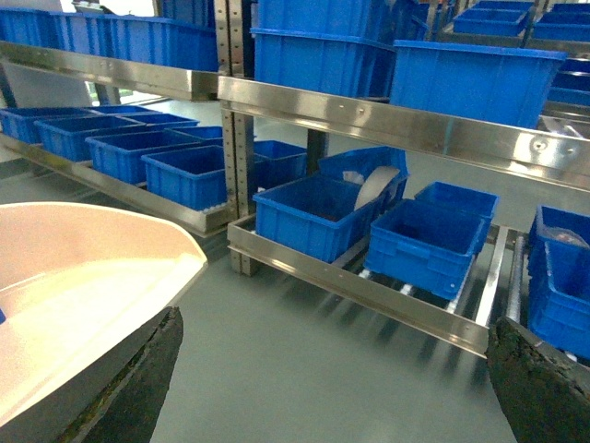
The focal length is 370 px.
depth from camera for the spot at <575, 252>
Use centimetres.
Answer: about 125.8 centimetres
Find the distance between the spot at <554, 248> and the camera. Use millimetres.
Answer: about 1287 millimetres
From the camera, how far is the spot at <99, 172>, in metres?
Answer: about 1.937 metres
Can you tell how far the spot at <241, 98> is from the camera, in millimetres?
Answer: about 1187 millimetres
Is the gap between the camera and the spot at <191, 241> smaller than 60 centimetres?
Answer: yes
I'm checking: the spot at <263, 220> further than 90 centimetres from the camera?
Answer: yes
